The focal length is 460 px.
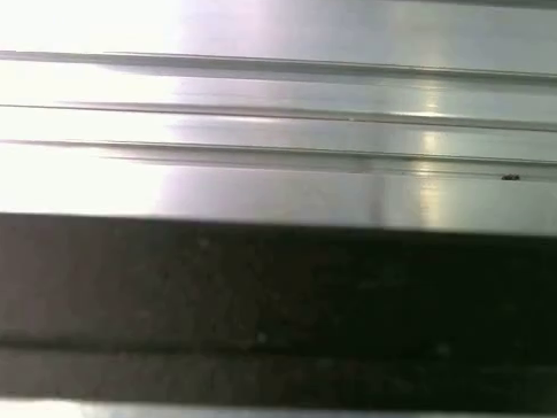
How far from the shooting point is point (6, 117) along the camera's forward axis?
204mm

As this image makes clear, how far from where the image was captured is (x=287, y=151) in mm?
208

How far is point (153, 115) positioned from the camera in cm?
20.6

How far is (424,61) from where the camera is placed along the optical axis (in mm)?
211

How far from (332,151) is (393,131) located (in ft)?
0.096

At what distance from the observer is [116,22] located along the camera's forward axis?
20.6 centimetres

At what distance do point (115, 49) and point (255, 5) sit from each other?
0.066 m

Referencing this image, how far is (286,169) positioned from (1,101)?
0.132 meters

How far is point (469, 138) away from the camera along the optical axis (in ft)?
0.689

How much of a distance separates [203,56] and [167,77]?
19mm

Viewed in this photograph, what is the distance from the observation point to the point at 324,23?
0.209 m

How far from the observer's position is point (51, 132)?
204mm

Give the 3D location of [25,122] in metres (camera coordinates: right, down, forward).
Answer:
(-0.114, -0.039, 0.204)

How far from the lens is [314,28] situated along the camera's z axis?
209mm

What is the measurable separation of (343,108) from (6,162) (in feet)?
0.502

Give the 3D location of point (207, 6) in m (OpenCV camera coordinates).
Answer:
(-0.032, -0.090, 0.207)

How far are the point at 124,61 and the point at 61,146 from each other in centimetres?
4.7

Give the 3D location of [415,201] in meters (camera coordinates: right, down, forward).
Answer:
(0.061, -0.003, 0.206)
